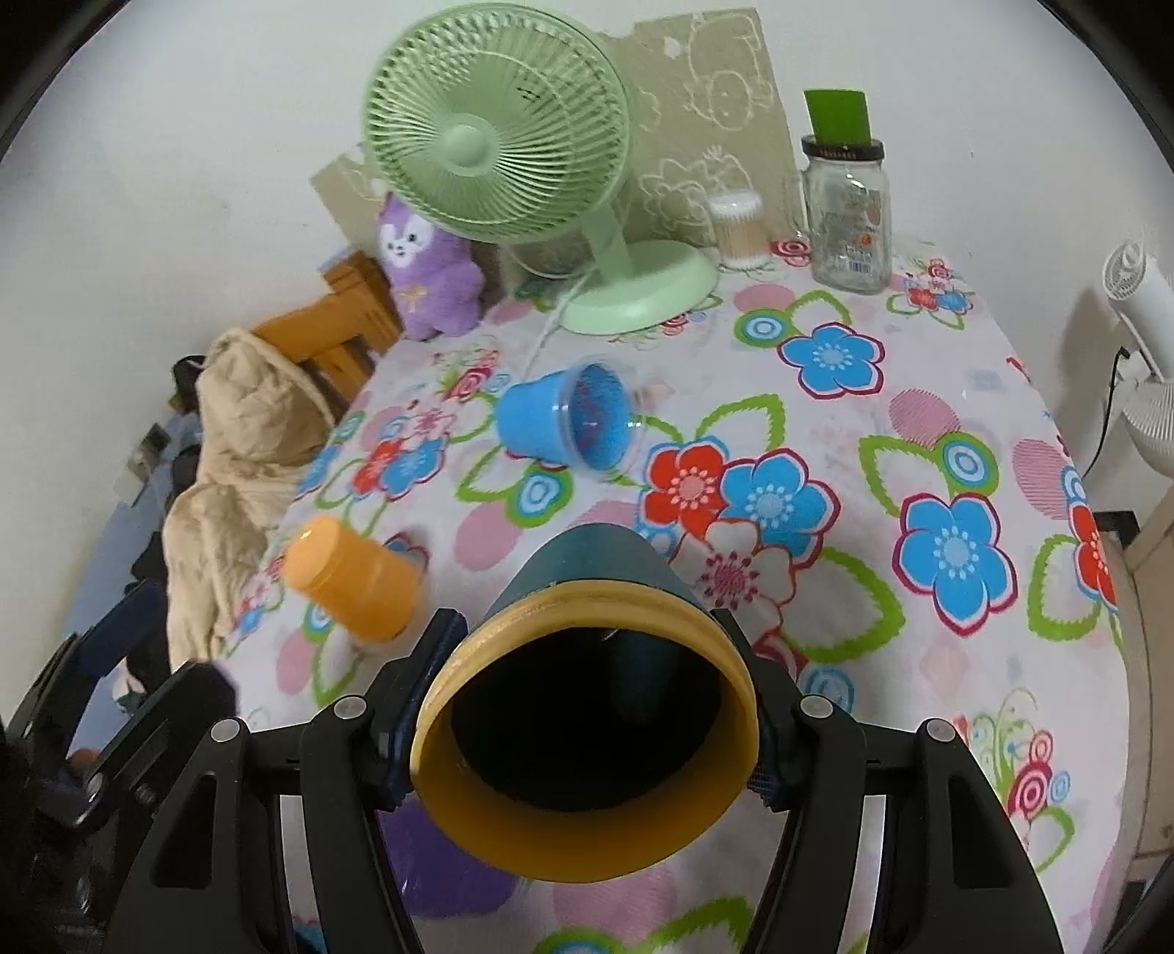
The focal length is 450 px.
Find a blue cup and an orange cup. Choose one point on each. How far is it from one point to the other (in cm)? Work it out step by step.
Blue cup: pixel (601, 425), depth ~ 31.0 cm
Orange cup: pixel (365, 584), depth ~ 24.9 cm
Offset across the image ~ 17.8 cm
Depth offset = 31.0 - 24.9 = 6.1 cm
Total distance = sqrt(offset across the image**2 + depth offset**2) = sqrt(17.8**2 + 6.1**2) = 18.8 cm
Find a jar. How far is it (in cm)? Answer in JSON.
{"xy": [845, 183], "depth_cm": 25.3}
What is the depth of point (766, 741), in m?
0.073
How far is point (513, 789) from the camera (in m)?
0.097
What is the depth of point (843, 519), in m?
0.221
